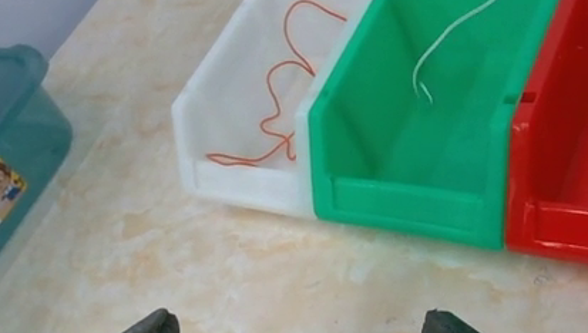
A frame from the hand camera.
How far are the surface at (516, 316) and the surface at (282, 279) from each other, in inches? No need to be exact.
6 in.
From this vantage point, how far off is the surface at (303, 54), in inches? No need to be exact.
20 in.
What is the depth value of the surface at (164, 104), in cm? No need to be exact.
61 cm.
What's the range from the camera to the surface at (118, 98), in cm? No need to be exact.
66 cm.
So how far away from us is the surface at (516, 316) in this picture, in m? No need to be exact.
0.32 m.
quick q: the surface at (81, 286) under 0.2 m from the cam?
No.
